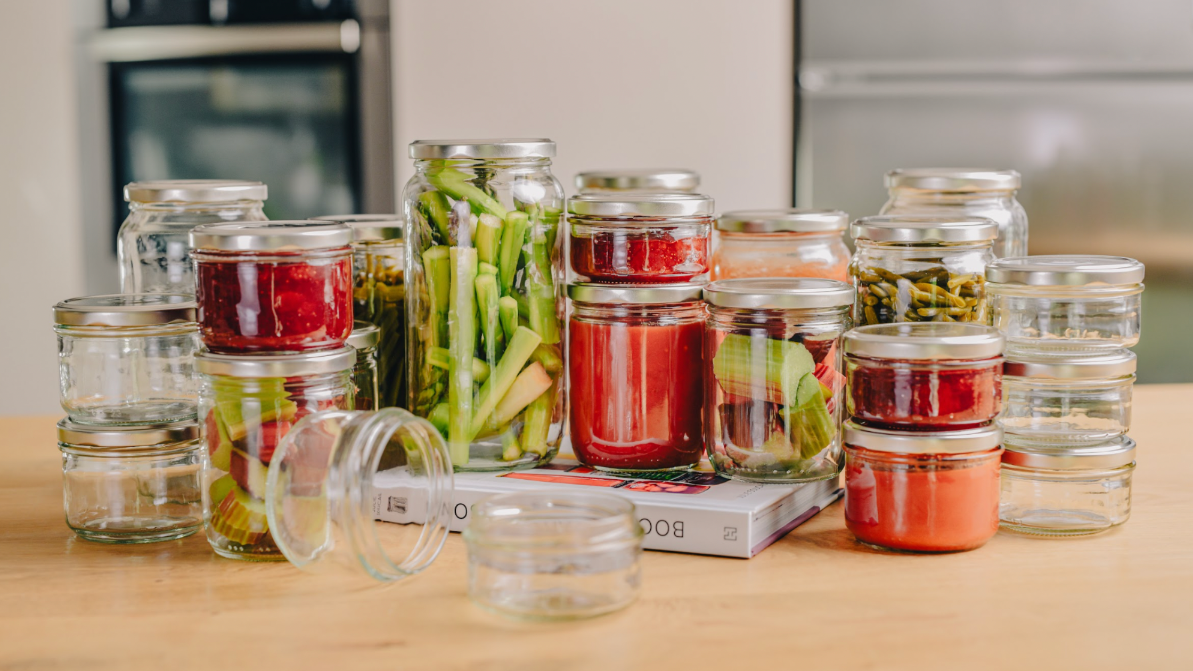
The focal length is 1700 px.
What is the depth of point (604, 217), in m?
0.984
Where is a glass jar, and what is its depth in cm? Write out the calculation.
Position in the image: (487, 300)
Opposite edges: (477, 142), (494, 469)
Apparent size = √((494 − 477)² + (469 − 142)²) = 327 px
Real size ≈ 19.2 cm
Distance from the camera = focal length × real size / apparent size = 1700 × 19.2 / 327 = 99.8 cm
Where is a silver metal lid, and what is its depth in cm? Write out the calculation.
Position in the image: (270, 235)
Opposite edges: (191, 237), (351, 234)
Apparent size = √((351 − 191)² + (237 − 234)²) = 160 px
Real size ≈ 8.3 cm
Distance from the camera = focal length × real size / apparent size = 1700 × 8.3 / 160 = 88.2 cm
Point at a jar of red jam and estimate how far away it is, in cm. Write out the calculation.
Position in the image: (637, 375)
Opposite edges: (635, 287), (639, 471)
Apparent size = √((639 − 635)² + (471 − 287)²) = 184 px
Real size ≈ 10.7 cm
Distance from the camera = focal length × real size / apparent size = 1700 × 10.7 / 184 = 98.9 cm
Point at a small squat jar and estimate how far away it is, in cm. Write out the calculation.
Position in the image: (776, 378)
Opposite edges: (771, 481), (778, 278)
Apparent size = √((778 − 771)² + (481 − 278)²) = 203 px
Real size ≈ 11.4 cm
Distance from the camera = focal length × real size / apparent size = 1700 × 11.4 / 203 = 95.5 cm
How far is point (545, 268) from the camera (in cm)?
101.0
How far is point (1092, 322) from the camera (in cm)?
92.9
